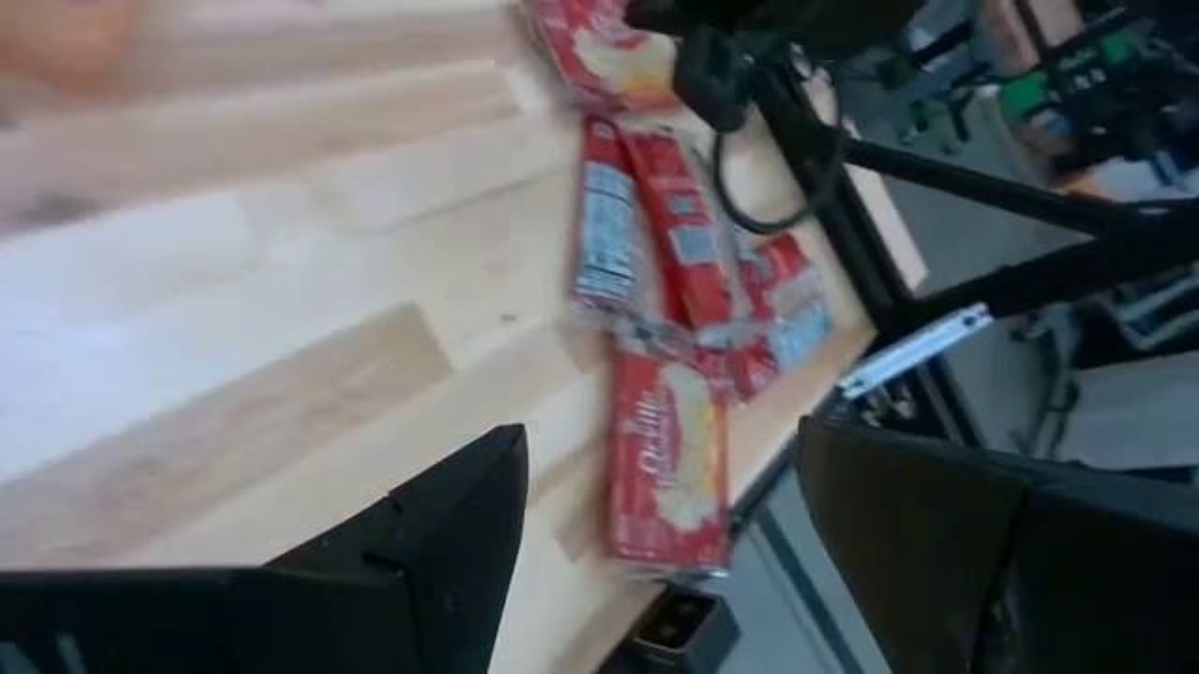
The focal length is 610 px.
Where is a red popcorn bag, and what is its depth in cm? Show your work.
Pixel: (667, 459)
Edge pixels: (667, 360), (667, 573)
Size in the image = 573 - 360 = 213 px
True size: about 14.9 cm
Depth = focal length * true size / size in the image = 610 * 14.9 / 213 = 42.7 cm
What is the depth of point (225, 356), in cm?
28.5
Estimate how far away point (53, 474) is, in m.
0.23
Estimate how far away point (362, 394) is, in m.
0.32
